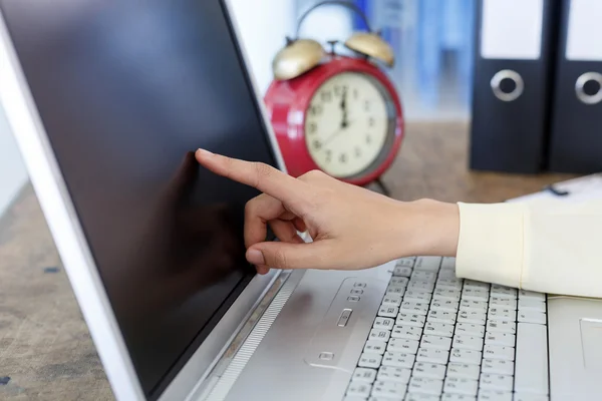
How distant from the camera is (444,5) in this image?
4.69 ft

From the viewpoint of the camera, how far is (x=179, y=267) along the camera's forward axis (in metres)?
0.52

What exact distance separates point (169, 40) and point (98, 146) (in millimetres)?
154

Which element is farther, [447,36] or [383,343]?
[447,36]

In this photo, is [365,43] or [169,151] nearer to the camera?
[169,151]

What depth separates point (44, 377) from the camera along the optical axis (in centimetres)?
60

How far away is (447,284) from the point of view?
0.63 m

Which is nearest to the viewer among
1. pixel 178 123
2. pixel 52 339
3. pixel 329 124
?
pixel 178 123

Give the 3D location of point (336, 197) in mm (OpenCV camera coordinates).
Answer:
(31, -2, 594)

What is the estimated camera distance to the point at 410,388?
474 millimetres

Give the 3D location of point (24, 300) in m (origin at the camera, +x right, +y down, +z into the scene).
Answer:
(-0.30, 0.11, 0.74)

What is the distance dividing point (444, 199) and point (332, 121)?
187 millimetres

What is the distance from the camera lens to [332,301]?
0.61 meters

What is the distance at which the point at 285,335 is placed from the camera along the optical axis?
0.55 meters

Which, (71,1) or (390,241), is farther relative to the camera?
(390,241)

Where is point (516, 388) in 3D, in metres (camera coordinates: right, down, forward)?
(0.15, 0.13, 0.47)

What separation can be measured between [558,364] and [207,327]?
0.26 metres

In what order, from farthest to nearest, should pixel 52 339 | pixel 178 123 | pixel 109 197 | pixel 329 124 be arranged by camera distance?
1. pixel 329 124
2. pixel 52 339
3. pixel 178 123
4. pixel 109 197

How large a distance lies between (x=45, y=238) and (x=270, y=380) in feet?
1.66

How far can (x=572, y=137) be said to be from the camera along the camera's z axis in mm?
983

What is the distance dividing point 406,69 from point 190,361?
113cm

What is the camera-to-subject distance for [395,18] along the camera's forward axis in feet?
4.83

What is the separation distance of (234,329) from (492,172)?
0.59 m
